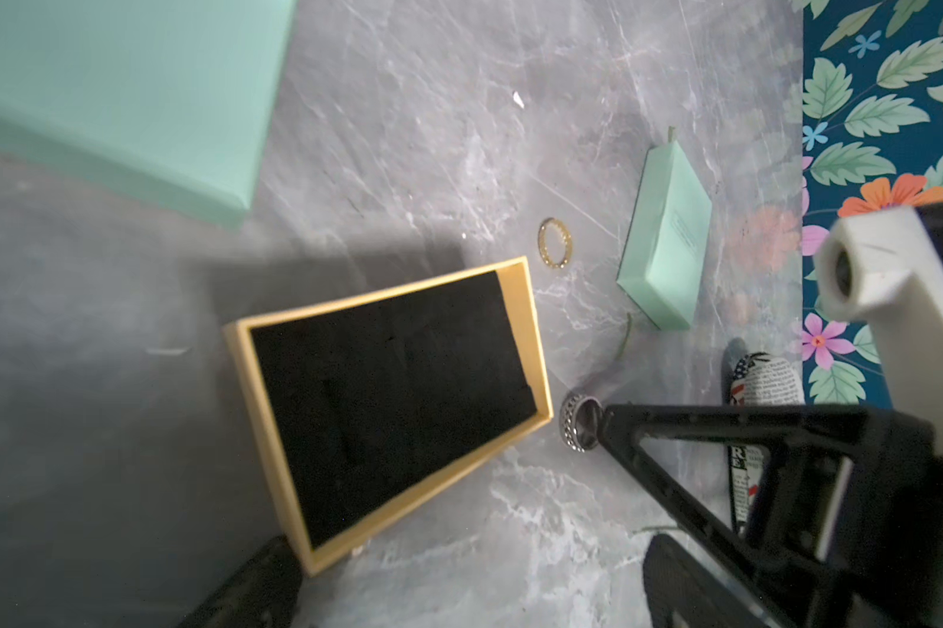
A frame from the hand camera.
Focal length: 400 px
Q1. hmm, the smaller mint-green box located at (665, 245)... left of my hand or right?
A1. Right, that's it.

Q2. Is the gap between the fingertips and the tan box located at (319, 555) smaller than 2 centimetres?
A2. no

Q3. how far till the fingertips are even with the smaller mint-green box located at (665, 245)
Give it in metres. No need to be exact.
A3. 0.13 metres in the pointing direction.

